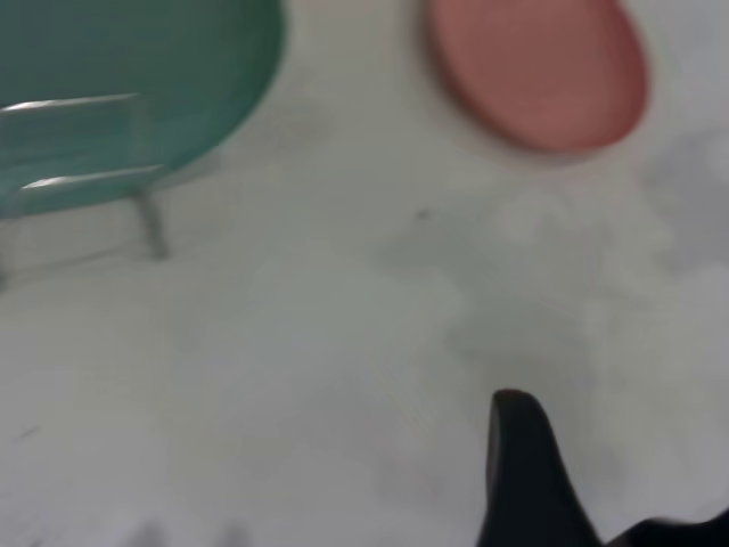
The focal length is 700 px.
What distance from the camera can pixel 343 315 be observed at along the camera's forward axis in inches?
15.62

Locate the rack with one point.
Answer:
[80, 148]

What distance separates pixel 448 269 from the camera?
1.428 feet

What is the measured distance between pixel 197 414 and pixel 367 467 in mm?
92

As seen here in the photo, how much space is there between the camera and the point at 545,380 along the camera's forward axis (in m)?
0.429

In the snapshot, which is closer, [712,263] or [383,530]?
[383,530]

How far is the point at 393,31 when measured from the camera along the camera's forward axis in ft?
1.586

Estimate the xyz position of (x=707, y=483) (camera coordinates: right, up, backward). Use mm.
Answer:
(208, -125, -437)

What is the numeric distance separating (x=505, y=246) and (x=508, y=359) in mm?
78

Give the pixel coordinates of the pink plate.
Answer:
(535, 68)

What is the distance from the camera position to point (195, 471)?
336 millimetres

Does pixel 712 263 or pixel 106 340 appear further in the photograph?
pixel 712 263

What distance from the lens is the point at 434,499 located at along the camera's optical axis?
374mm

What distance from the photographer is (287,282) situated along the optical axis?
39.1 cm

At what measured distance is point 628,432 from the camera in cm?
43.2

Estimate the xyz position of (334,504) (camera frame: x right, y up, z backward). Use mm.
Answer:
(-19, -112, -354)

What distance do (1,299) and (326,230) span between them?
0.172 m

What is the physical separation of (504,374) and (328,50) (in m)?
0.234

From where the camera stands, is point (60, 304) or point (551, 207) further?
point (551, 207)
